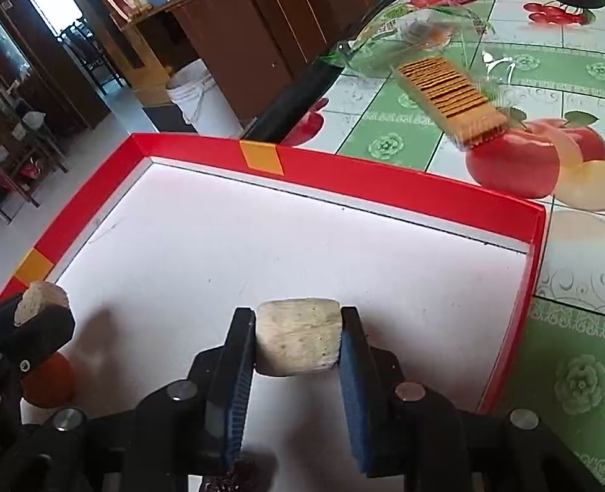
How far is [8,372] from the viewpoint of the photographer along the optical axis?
0.328 ft

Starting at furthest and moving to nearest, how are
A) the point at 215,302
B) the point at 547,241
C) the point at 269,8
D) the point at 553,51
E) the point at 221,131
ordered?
the point at 221,131 → the point at 269,8 → the point at 553,51 → the point at 215,302 → the point at 547,241

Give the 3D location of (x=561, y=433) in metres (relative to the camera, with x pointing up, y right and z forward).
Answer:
(-0.063, 0.086, 0.093)

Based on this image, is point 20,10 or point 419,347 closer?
point 419,347

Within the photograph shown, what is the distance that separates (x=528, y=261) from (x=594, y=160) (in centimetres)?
8.1

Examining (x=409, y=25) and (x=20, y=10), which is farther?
(x=20, y=10)

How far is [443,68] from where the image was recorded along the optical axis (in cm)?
20.6

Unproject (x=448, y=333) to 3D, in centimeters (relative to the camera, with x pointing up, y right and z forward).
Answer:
(-3.1, 5.2, 12.6)

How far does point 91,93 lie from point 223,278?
3.694m

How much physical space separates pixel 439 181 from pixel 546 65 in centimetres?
15.9

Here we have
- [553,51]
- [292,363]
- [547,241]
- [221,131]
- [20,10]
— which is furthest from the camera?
[20,10]

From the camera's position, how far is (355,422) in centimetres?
7.9

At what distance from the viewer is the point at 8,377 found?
99 millimetres

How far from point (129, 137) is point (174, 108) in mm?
1958

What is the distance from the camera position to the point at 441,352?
12.3cm

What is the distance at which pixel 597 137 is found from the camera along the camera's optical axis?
0.492ft

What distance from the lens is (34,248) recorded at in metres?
0.209

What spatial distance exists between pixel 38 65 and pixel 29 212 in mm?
1352

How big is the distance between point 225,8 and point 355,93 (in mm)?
1215

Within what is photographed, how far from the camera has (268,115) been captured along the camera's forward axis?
0.265m

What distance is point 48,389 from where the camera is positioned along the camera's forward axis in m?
0.144

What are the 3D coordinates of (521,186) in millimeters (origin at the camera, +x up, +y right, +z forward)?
(26, 102, 155)
